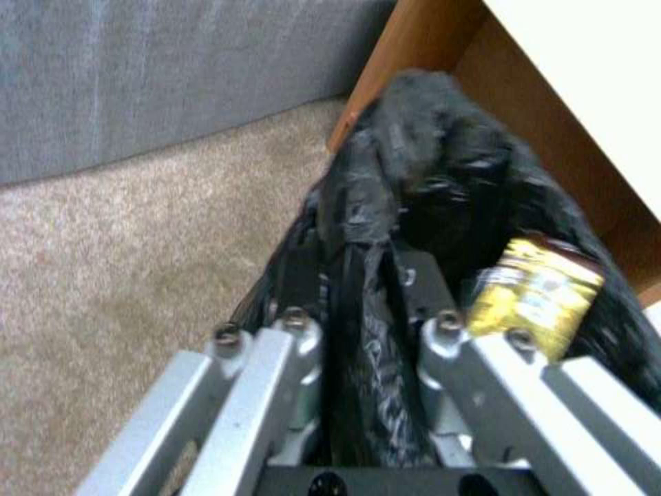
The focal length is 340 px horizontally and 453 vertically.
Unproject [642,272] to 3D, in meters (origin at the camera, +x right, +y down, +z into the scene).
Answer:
(0.351, 0.022, 0.372)

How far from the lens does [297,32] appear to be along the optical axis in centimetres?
41.9

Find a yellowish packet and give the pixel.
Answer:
[536, 293]

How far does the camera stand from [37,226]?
302 mm

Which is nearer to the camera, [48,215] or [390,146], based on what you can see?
[390,146]

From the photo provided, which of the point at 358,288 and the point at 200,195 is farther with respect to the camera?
the point at 200,195

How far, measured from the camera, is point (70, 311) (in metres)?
0.293

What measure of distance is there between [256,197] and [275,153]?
74 millimetres

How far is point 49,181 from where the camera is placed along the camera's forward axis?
31.9 centimetres

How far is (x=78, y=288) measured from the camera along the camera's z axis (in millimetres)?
302

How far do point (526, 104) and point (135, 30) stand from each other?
641 mm

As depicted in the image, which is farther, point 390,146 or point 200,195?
point 200,195

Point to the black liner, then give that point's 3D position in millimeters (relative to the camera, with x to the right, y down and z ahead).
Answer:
(365,206), at (13, -11, 123)

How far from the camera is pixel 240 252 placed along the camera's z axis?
40.5 centimetres

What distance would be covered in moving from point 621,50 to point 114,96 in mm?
470

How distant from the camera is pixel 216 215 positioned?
409 millimetres

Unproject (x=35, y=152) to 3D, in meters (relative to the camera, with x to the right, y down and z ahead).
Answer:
(-0.254, -0.061, 0.286)

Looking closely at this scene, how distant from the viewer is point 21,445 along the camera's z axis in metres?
0.246

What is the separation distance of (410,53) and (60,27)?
464 mm
